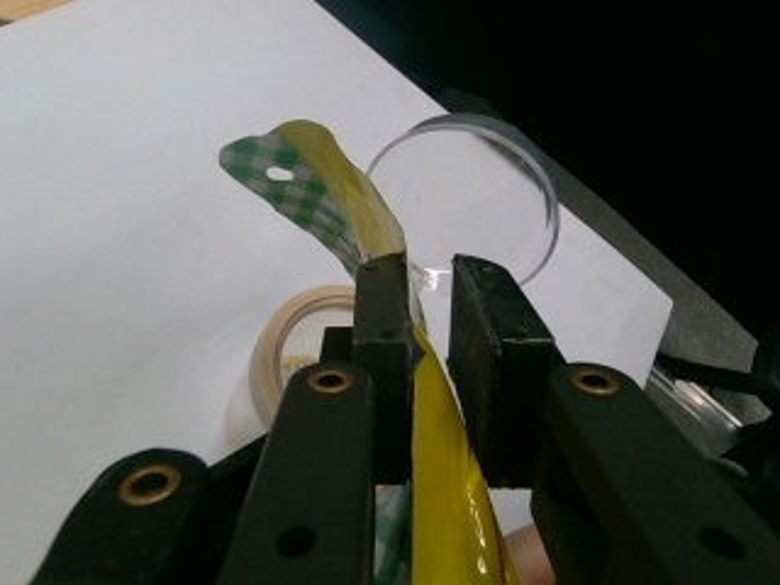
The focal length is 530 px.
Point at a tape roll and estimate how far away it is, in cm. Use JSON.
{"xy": [279, 359], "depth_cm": 21.5}
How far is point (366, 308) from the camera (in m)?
0.092
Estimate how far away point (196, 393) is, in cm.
28.5
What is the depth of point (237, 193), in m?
0.352
